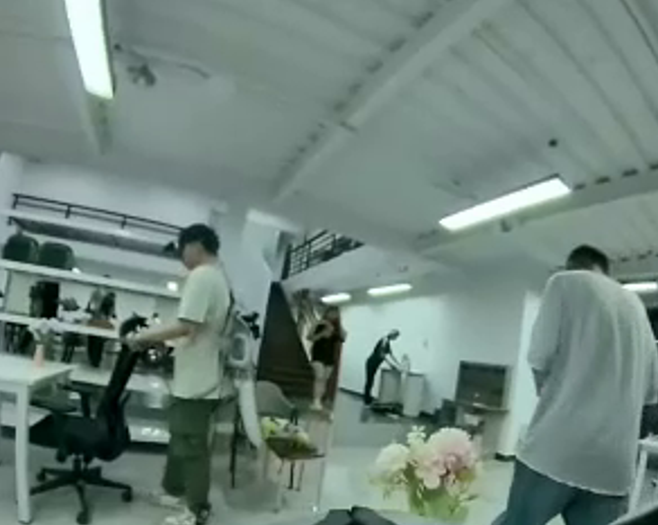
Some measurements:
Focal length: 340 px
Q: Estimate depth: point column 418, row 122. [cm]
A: 253.0 cm.
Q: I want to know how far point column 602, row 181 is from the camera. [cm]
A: 253.9 cm.
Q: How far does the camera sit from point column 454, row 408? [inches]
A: 163.7 in.
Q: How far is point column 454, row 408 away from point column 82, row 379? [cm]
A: 428.5 cm.
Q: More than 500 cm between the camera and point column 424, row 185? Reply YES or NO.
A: NO.
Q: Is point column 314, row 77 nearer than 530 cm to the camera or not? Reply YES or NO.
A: YES.
